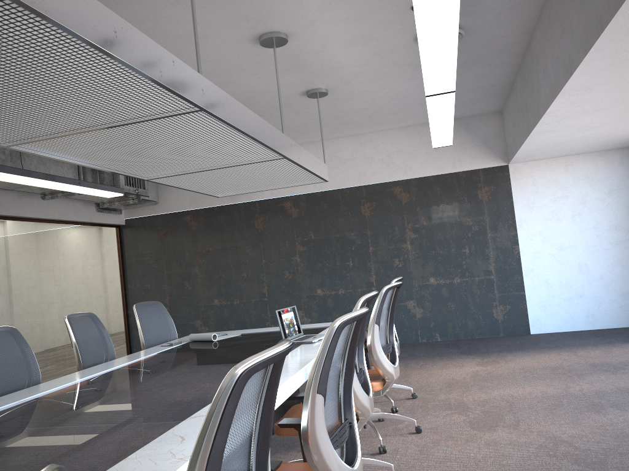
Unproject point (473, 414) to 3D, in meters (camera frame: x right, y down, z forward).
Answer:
(1.30, 1.47, 4.45)

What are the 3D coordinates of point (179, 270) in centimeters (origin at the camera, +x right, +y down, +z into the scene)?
(-232, 60, 939)

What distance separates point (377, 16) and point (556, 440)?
3.50 m

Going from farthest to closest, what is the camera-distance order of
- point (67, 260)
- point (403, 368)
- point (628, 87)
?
point (67, 260) > point (403, 368) > point (628, 87)

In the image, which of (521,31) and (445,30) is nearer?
(445,30)

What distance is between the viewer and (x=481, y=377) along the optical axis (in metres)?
5.69

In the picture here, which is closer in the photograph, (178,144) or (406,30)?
(178,144)

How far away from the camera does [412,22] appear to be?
4719 mm

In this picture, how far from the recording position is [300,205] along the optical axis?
8.91 metres

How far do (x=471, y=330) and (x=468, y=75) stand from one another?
3851mm

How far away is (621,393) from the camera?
181 inches

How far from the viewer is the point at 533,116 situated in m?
5.72

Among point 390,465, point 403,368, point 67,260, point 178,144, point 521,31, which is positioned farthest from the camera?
point 67,260

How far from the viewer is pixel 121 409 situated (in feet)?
8.91

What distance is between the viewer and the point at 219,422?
1.22m

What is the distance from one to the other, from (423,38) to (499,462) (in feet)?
8.48

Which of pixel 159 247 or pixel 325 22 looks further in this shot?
pixel 159 247

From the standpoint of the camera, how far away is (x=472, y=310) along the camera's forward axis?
8229 millimetres

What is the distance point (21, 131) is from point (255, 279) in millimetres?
6083

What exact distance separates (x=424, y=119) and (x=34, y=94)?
643cm

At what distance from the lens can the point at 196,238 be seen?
9330 millimetres

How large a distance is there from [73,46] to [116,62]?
21cm

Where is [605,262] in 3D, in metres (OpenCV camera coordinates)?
(4.18, 0.39, 7.81)
